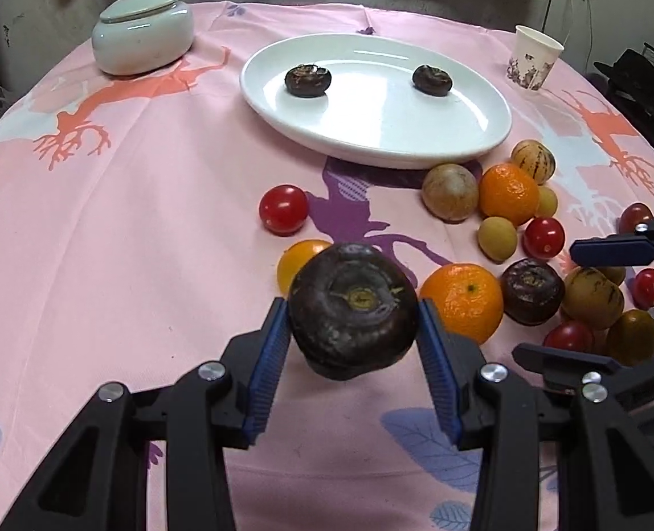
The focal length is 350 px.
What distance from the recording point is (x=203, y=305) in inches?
7.03

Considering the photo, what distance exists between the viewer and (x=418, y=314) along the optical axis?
0.374ft

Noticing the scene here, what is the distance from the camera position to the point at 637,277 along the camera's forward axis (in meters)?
0.192

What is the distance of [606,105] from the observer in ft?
1.237

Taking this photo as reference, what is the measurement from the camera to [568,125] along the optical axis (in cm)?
33.2

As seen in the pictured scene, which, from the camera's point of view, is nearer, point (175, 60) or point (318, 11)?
point (175, 60)

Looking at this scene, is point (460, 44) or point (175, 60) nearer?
point (175, 60)

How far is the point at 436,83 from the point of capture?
1.036 ft

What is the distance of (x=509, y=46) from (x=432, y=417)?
61.2 centimetres

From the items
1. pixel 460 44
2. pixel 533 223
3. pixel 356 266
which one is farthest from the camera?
pixel 460 44

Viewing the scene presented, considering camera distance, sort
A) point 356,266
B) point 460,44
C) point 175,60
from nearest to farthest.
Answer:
point 356,266 → point 175,60 → point 460,44

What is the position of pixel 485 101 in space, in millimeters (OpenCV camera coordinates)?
(162, -165, 302)

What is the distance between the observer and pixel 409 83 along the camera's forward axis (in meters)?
0.335

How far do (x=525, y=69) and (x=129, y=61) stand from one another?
0.495 m

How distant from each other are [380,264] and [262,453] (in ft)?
0.327

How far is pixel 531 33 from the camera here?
340mm

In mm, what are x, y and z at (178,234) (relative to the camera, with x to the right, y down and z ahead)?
(-92, -17, 202)

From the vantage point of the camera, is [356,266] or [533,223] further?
[533,223]

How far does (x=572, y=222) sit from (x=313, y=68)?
27.4cm

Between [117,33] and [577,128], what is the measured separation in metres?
0.566

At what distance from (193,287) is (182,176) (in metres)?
0.094

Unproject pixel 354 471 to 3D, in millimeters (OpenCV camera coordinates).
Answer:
(10, 93, 137)

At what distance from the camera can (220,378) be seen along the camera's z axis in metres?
0.080
